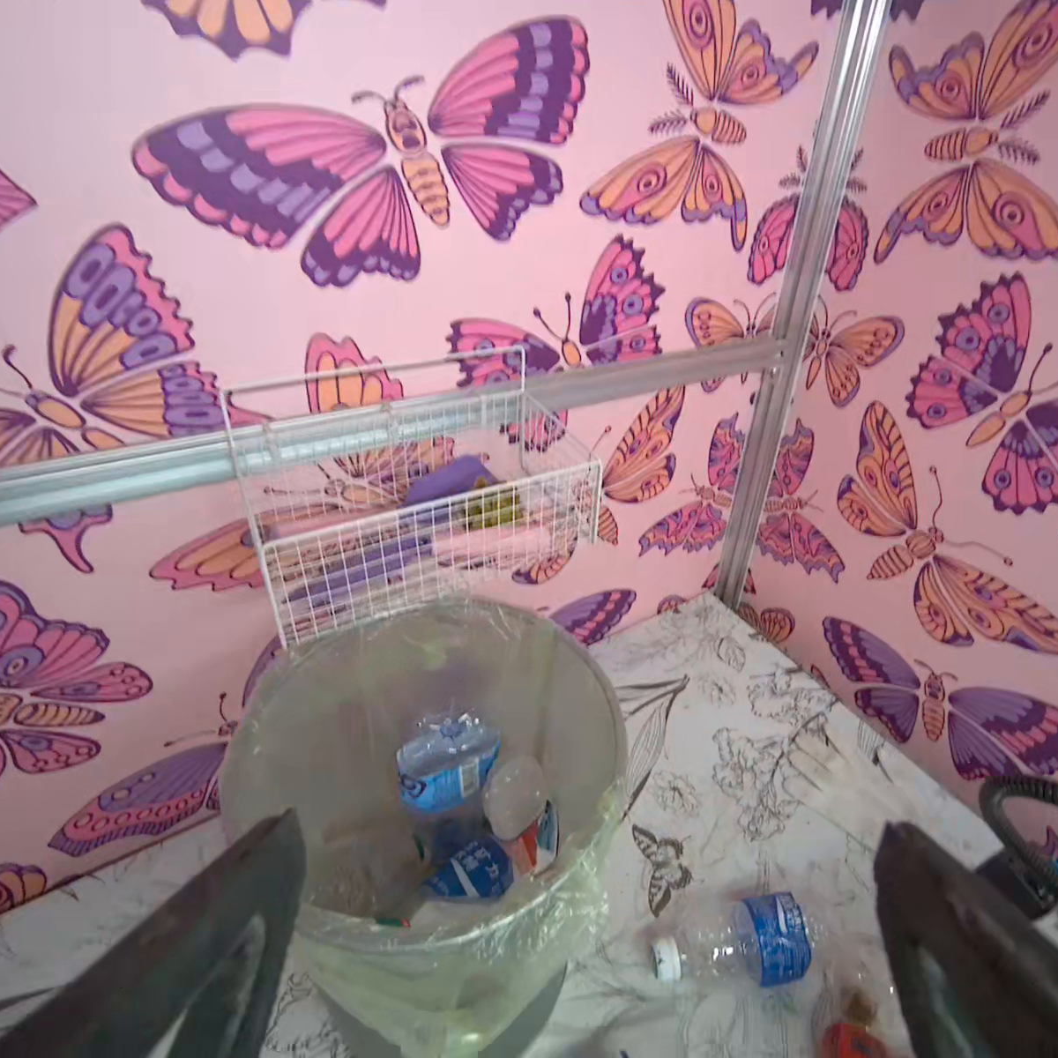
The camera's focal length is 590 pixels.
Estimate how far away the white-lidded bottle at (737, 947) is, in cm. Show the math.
Actual size ≈ 7.4 cm
Edge pixels: (735, 901), (739, 979)
Size in the image = √((739 − 735)² + (979 − 901)²) = 78 px
Distance = focal length × actual size / size in the image = 590 × 7.4 / 78 = 56.0 cm
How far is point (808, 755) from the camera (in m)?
0.762
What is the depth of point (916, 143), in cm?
63.9
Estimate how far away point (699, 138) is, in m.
0.625
